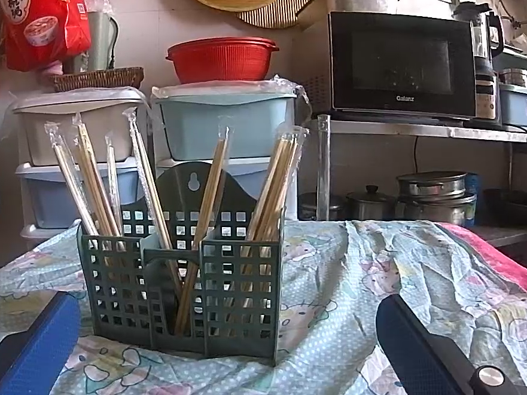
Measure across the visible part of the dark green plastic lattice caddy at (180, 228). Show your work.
Actual size: about 17.5 cm
Edge pixels: (175, 350), (184, 163)
Size in pixels = sqrt((184 - 175)^2 + (350 - 163)^2) = 187 px
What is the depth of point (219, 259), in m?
0.281
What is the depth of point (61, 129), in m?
0.812
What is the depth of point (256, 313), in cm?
28.3
